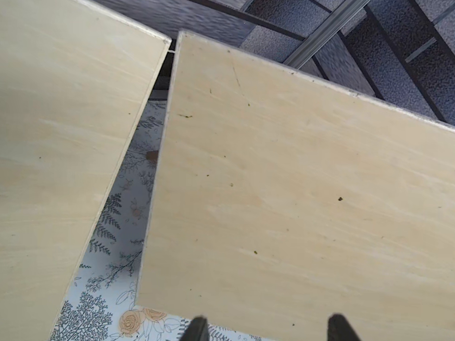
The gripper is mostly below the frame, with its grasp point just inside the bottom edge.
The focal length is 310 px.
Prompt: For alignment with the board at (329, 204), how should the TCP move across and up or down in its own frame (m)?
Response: Right by 0.056 metres; down by 0.071 metres.

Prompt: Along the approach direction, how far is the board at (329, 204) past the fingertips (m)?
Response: 0.158 metres.

